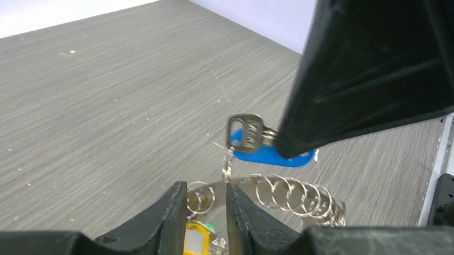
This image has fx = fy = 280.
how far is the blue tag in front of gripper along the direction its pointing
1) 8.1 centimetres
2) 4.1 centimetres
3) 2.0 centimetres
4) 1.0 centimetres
3
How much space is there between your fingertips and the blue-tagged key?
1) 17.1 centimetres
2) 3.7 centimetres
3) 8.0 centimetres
2
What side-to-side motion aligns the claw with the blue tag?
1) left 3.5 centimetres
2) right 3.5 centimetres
2
